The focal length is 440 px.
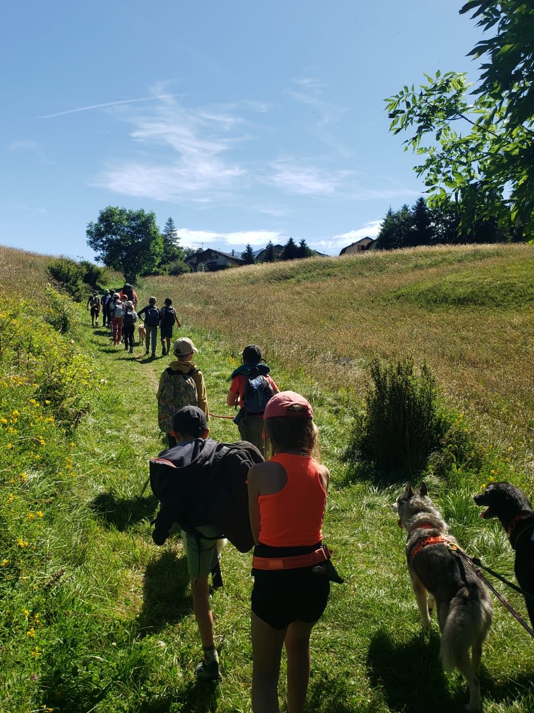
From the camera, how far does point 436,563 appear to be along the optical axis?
3.27 m

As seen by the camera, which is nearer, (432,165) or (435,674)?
(435,674)

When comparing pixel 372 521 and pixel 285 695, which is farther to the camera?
pixel 372 521

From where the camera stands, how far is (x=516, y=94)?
3.57 metres

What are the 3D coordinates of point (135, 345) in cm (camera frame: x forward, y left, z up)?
(1648, 498, 43)

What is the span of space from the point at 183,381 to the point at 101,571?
2385mm

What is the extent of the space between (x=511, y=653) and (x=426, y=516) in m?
1.12

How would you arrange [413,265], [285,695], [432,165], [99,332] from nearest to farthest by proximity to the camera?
1. [285,695]
2. [432,165]
3. [99,332]
4. [413,265]

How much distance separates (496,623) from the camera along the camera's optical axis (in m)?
3.73

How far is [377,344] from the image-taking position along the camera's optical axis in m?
16.1

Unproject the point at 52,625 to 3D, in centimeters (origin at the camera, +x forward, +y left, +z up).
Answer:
(305, 152, -190)

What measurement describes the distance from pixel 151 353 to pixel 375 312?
14.8m

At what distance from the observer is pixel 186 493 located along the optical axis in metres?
2.90

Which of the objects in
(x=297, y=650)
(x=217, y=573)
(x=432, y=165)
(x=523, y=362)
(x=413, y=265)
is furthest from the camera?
(x=413, y=265)

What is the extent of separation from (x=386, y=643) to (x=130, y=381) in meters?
8.86

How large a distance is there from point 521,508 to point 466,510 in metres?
1.57

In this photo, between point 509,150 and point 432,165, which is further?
point 432,165

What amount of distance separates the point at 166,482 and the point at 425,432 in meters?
4.90

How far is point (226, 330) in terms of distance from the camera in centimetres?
1799

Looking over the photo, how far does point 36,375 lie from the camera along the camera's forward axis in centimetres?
706

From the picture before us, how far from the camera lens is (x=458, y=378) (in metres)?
11.6

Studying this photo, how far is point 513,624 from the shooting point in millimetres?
3720

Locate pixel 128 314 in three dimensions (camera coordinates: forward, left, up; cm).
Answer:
(1448, 458, 139)
